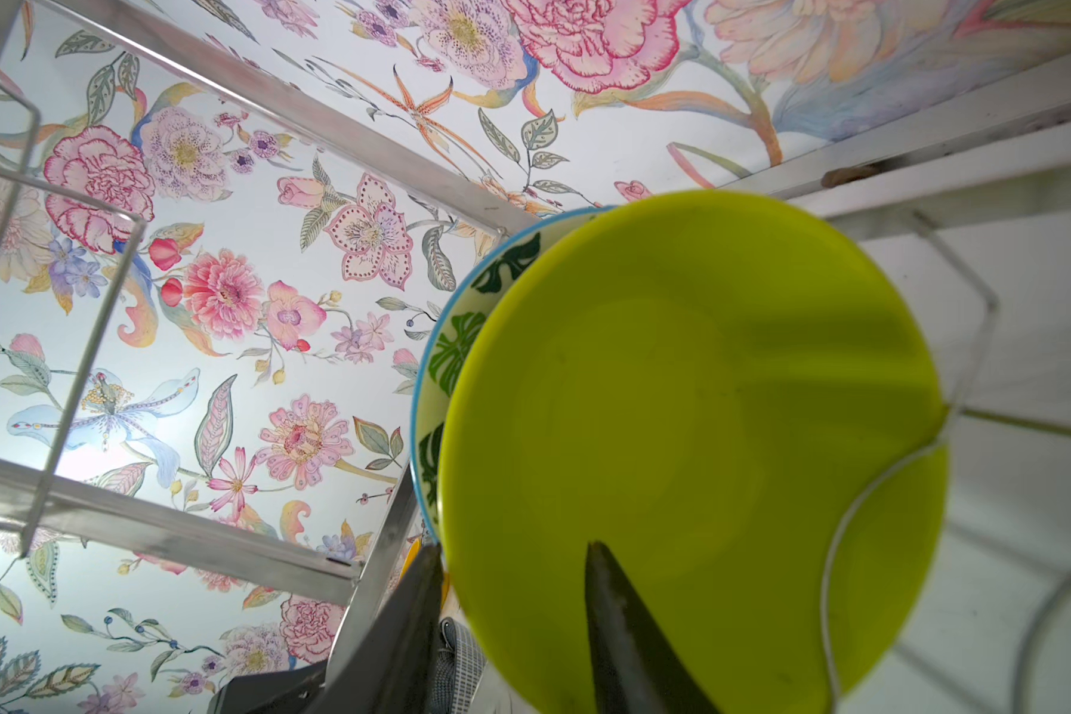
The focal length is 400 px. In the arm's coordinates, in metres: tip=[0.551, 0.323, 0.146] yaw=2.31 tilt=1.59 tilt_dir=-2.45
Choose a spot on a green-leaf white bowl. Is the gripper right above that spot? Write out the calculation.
Green-leaf white bowl: at (476, 297)
Spot straight below the gripper: (684, 635)
Error right in the picture ≈ 0.037 m (measured parallel to the ground, though from here the point appears left of the landing spot)
Error up in the picture ≈ 0.048 m
Picture right, in the arm's axes = (cos(yaw), sin(yaw)) = (cos(2.31), sin(2.31)) = (-0.674, 0.739)
Picture up, in the arm's axes = (-sin(yaw), cos(yaw)) = (-0.739, -0.674)
Move = error right × picture right + error up × picture up = 0.037 × (-0.674, 0.739) + 0.048 × (-0.739, -0.674) = (-0.060, -0.005) m
Goal = tip + move = (0.551, 0.323) + (-0.060, -0.005) = (0.491, 0.318) m
Length of the move = √((-0.060)² + (-0.005)²) = 0.060 m
Lined up (within 0.02 m)? 0.060 ≥ 0.02, so no
